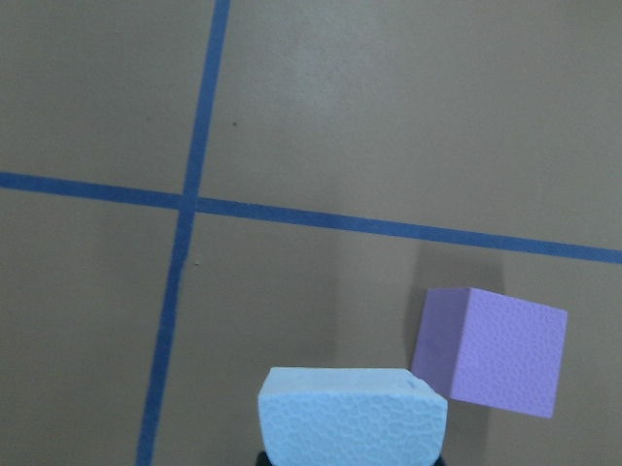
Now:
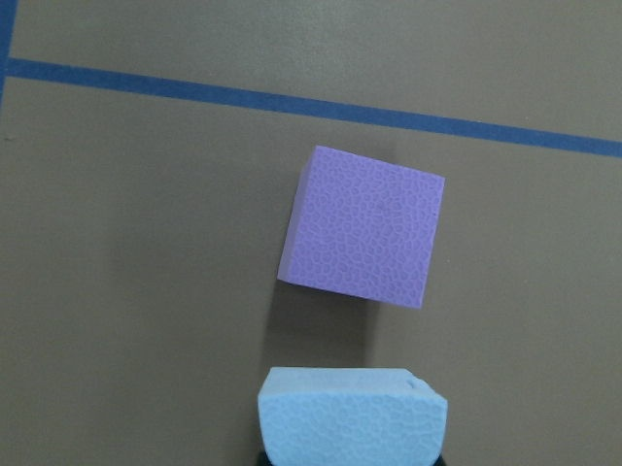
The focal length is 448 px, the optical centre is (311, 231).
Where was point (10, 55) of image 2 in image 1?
[199, 195]
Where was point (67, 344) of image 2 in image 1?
[243, 437]
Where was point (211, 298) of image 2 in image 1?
hidden
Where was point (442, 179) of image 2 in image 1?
[565, 312]
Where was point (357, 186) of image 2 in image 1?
[502, 320]
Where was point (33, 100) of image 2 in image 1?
[217, 231]
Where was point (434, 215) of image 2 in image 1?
[561, 342]
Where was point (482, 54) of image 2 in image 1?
[568, 187]
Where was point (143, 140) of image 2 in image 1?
[303, 263]
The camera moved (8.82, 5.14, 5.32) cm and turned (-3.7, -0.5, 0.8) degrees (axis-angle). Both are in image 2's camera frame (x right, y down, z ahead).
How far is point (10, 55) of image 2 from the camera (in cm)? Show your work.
Match in image 1: (199, 195)
Lens distortion: small
Without the rotation = (199, 195) rotated by (3.7, 0.5, -0.8) degrees = (202, 167)
Parallax in x = 202 - 10 = 192 px
Pixels from centre = 202 - 311 = -109 px
Depth = (focal length * move right - pixels from centre * move ahead) / parallax = (448 * 8.82 - (-109) * 5.32) / 192 = (3951.36 - (-579.88)) / 192 = 4531.24 / 192 = 23.6 cm
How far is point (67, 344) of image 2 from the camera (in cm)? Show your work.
Match in image 1: (243, 437)
Lens distortion: small
Without the rotation = (243, 437) rotated by (3.7, 0.5, -0.8) degrees = (251, 404)
Parallax in x = 251 - 67 = 184 px
Pixels from centre = 251 - 311 = -60 px
Depth = (focal length * move right - pixels from centre * move ahead) / parallax = (448 * 8.82 - (-60) * 5.32) / 184 = (3951.36 - (-319.2)) / 184 = 4270.56 / 184 = 23.2 cm
